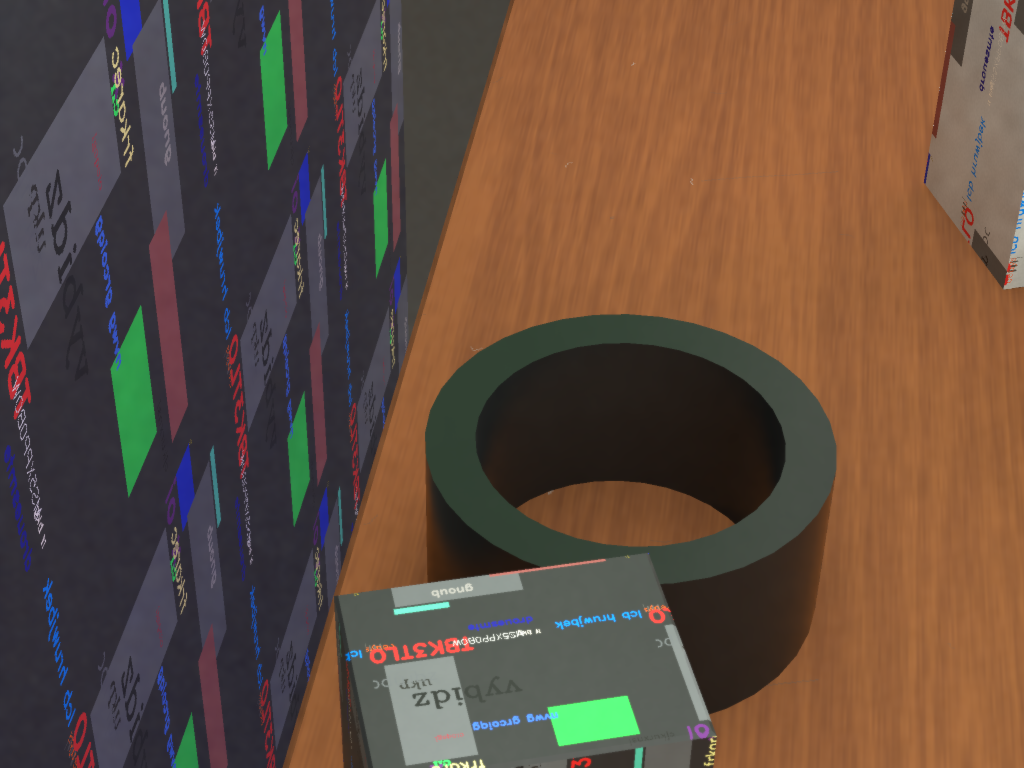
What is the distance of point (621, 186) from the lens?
677 mm

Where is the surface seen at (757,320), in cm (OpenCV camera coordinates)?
(7.4, -1.9, 62.2)

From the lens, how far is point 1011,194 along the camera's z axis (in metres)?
0.619

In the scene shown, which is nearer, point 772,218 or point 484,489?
point 484,489

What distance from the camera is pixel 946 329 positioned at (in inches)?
24.40

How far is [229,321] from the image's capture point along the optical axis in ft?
4.166

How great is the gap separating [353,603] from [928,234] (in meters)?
0.305

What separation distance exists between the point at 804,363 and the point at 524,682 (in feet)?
0.752

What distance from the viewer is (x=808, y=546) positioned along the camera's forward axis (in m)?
0.489

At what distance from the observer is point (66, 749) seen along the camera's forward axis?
40.38 inches

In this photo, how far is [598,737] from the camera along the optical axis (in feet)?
1.286

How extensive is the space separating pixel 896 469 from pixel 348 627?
0.211 m

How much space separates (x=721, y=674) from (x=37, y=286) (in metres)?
0.507

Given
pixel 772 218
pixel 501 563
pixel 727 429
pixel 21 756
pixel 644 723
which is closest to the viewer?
pixel 644 723

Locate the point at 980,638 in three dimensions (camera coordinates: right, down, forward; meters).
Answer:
(0.118, 0.064, 0.521)

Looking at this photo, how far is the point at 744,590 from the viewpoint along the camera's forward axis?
1.564ft

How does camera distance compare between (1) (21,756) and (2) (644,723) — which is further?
(1) (21,756)

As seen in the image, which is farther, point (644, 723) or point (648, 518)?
point (648, 518)

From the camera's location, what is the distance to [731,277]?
2.095 ft

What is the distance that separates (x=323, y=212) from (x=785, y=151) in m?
0.860

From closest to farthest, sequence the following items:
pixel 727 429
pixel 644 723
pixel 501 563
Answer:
pixel 644 723, pixel 501 563, pixel 727 429

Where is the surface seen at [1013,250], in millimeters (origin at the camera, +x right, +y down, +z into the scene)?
(152, -40, 625)

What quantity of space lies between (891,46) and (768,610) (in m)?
0.325
